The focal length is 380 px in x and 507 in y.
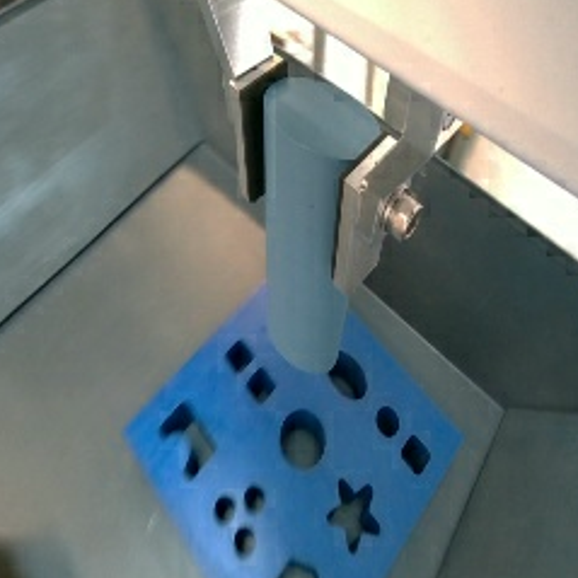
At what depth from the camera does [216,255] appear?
493 millimetres

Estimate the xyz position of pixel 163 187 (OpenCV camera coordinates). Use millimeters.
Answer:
(-179, -108, 537)

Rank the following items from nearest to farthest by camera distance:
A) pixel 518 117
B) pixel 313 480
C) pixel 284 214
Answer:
pixel 518 117 < pixel 284 214 < pixel 313 480

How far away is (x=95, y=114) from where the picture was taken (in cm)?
49.3

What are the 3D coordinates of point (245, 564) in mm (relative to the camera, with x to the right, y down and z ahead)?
(-36, 171, 307)

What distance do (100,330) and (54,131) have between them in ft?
0.648

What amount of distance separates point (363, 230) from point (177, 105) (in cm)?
51.0

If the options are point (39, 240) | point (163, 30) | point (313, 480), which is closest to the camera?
point (313, 480)

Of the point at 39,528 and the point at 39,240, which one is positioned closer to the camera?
the point at 39,528

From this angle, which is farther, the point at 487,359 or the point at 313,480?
the point at 487,359

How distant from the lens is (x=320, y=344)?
0.173 m

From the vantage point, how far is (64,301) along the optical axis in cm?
45.8

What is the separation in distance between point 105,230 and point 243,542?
35.3cm

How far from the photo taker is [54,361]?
1.401 feet

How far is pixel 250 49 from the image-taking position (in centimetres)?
13.0

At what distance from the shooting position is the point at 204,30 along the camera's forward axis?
491mm

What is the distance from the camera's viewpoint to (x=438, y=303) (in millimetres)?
421

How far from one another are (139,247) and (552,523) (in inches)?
19.48

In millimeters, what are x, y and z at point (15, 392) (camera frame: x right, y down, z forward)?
(-302, 86, 411)

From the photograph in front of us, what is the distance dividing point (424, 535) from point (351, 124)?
1.124 feet

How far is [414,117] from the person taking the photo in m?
0.102

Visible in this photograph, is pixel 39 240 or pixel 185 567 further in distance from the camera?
pixel 39 240

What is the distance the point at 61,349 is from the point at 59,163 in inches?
6.98
